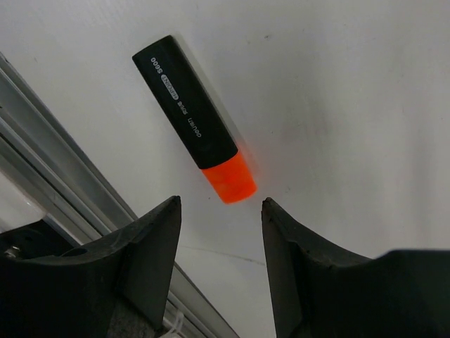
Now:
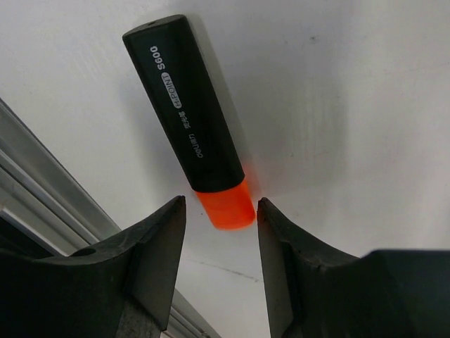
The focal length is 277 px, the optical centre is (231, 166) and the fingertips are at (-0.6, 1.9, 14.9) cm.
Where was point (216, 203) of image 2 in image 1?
[219, 176]
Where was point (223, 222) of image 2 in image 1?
[229, 195]
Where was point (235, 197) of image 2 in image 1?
[234, 168]
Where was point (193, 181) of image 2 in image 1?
[197, 159]
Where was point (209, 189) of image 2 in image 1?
[211, 164]
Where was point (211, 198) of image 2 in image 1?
[214, 172]
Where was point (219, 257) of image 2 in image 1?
[229, 243]
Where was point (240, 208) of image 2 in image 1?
[240, 178]
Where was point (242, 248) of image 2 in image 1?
[251, 228]
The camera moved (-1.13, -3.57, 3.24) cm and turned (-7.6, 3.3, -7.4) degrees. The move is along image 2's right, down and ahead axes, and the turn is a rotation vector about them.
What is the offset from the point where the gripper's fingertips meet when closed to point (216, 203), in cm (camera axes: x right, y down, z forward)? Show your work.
In image 1: (219, 176)
Lens distortion: small
Without the rotation = (219, 176) rotated by (7.6, -3.3, 7.4) degrees = (204, 137)
Parallax in y = 137 - 203 = -66 px
Pixels from centre = 137 - 166 = -29 px
Depth = (focal length * move down - pixels from centre * move ahead) / parallax = (277 * (-3.57) - (-29) * 3.24) / (-66) = (-988.89 - (-93.96)) / (-66) = -894.93 / (-66) = 13.6 cm
Right of the camera = (x - centre x) * depth / focal length = (216 - 231) * 13.6 / 277 = -0.7 cm
Down from the camera = (y - centre y) * depth / focal length = (203 - 166) * 13.6 / 277 = 1.8 cm
From the fingertips = (right, down, depth) - fingertips = (-0.7, 1.8, 13.6) - (-0.6, 1.9, 14.9) = (-0.1, -0.1, -1.3) cm
Between the fingers? maybe
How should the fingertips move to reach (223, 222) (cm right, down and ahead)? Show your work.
In image 1: (229, 195)
Lens distortion: small
Without the rotation = (229, 195) rotated by (7.6, -3.3, 7.4) degrees = (212, 157)
Parallax in y = 157 - 222 = -65 px
Pixels from centre = 157 - 166 = -9 px
Depth = (focal length * move down - pixels from centre * move ahead) / parallax = (277 * (-3.57) - (-9) * 3.24) / (-65) = (-988.89 - (-29.16)) / (-65) = -959.73 / (-65) = 14.8 cm
Right of the camera = (x - centre x) * depth / focal length = (223 - 231) * 14.8 / 277 = -0.4 cm
Down from the camera = (y - centre y) * depth / focal length = (222 - 166) * 14.8 / 277 = 3.0 cm
From the fingertips = (right, down, depth) - fingertips = (-0.4, 3.0, 14.8) - (-0.6, 1.9, 14.9) = (0.2, 1.1, -0.1) cm
Between the fingers? yes
